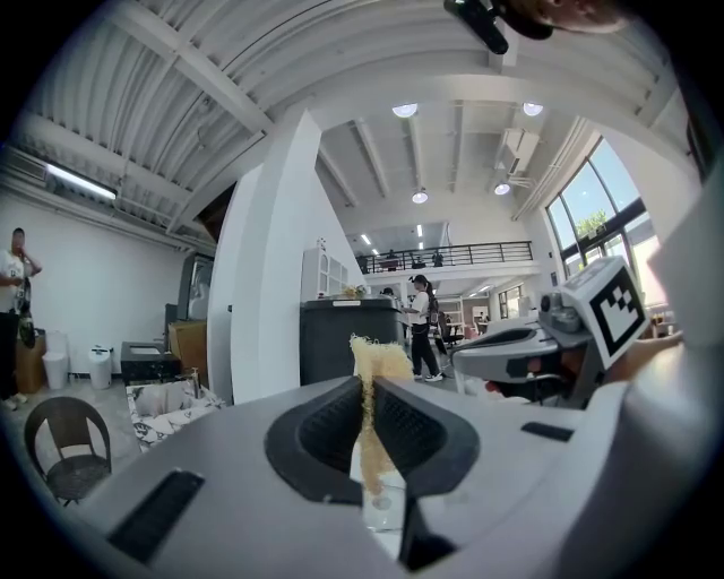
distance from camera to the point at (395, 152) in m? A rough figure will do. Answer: Depth: 4.7m.
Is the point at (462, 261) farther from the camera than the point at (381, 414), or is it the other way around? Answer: The point at (462, 261) is deeper.
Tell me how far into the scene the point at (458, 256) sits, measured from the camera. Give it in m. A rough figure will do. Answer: It's 5.7m away.
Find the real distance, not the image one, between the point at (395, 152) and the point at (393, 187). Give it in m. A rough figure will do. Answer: 1.6m
